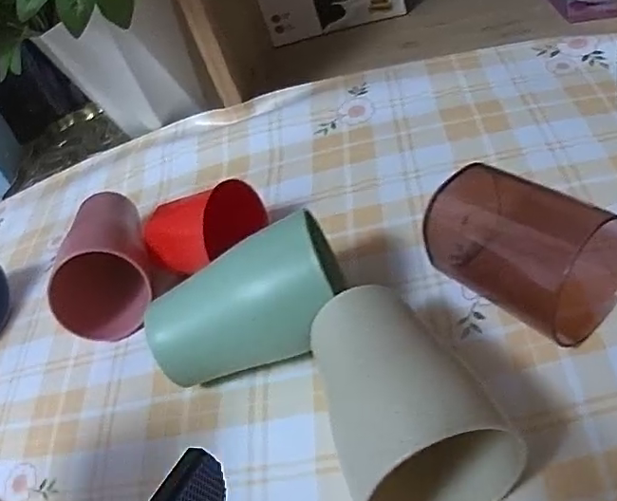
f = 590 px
Of the spot at pixel column 14, row 131 and the spot at pixel column 484, row 312, which has the smaller depth? Use a full sentence.
Answer:
Of the spot at pixel column 14, row 131 and the spot at pixel column 484, row 312, the one in front from the camera's view is the spot at pixel column 484, row 312.
Say which is more distant from the camera: the spot at pixel column 546, row 218 or the spot at pixel column 598, row 142. Use a full sentence.
Answer:
Given the spot at pixel column 546, row 218 and the spot at pixel column 598, row 142, the farther one from the lens is the spot at pixel column 598, row 142.
What is the distance between the camera and the spot at pixel column 52, row 343 (cm)? Use a full sentence.
Answer:
From the lens, the spot at pixel column 52, row 343 is about 41.9 cm away.
What's the depth to the spot at pixel column 551, row 453 (cm)? Use a full sentence.
Answer:
The spot at pixel column 551, row 453 is at a depth of 24.1 cm.
